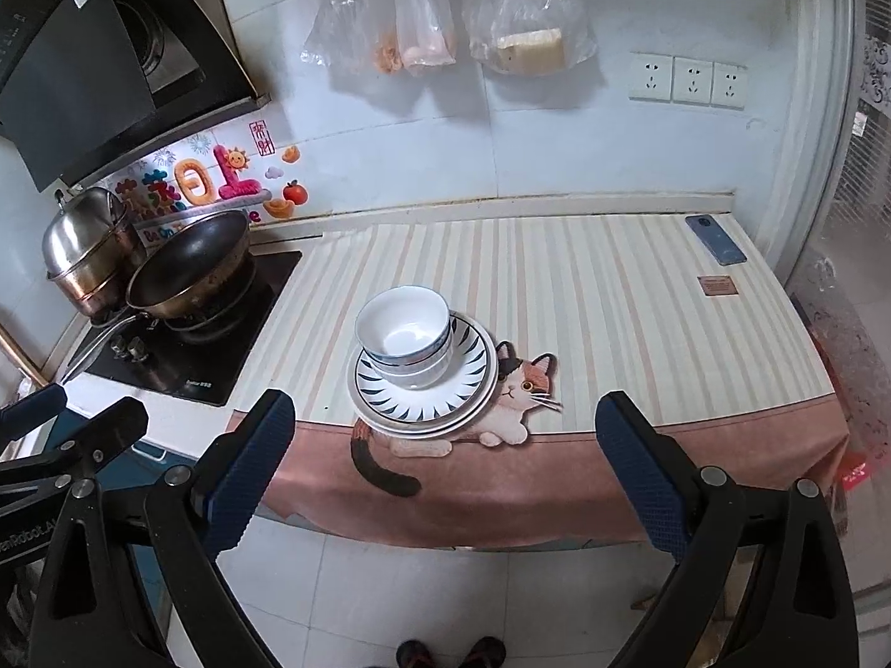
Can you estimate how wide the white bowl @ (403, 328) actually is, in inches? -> 4.6 inches
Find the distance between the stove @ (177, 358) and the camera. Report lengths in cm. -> 64.2 centimeters
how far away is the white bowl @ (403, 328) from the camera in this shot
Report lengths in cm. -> 50.9 centimeters
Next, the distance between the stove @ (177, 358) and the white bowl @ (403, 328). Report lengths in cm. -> 52.1 centimeters
